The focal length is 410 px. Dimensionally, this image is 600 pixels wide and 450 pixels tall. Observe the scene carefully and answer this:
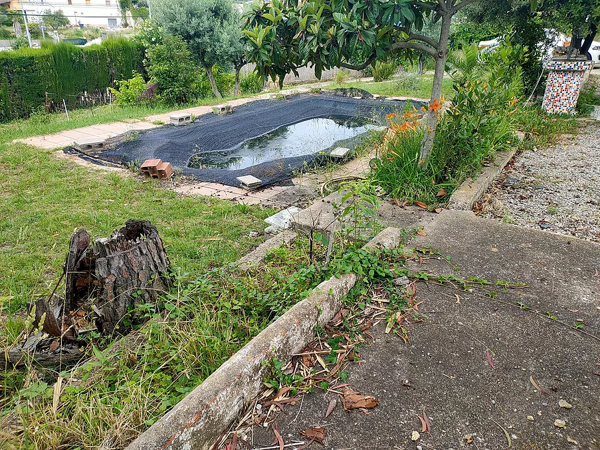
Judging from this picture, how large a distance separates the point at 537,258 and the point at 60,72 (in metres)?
12.3

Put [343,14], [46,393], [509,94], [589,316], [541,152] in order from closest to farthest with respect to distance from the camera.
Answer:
[46,393], [589,316], [343,14], [509,94], [541,152]

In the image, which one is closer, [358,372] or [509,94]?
[358,372]

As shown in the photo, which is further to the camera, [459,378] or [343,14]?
[343,14]

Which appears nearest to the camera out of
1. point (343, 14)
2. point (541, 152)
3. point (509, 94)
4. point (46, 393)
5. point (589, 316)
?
point (46, 393)

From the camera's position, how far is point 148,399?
1662 millimetres

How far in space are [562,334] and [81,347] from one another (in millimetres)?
2516

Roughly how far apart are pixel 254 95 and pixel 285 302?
10.9m

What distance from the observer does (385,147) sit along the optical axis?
4.88 m

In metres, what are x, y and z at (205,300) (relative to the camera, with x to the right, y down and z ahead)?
(-0.55, 0.44, 2.38)

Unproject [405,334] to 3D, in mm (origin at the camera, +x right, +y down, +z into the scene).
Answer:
(547, 565, 2104)

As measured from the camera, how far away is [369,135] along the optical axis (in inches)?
277

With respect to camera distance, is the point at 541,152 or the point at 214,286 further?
the point at 541,152

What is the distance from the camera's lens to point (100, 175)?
5523 mm

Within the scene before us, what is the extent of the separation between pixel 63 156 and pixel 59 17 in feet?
196

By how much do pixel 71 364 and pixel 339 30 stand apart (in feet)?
9.22

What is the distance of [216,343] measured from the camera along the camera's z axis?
1948 mm

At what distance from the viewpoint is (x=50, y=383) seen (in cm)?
206

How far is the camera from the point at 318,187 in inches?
195

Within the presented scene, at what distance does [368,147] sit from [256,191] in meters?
2.30

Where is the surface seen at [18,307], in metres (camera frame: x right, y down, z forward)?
(-1.93, 0.57, 2.79)

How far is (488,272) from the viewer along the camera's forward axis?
102 inches

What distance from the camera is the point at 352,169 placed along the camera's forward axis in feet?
18.1
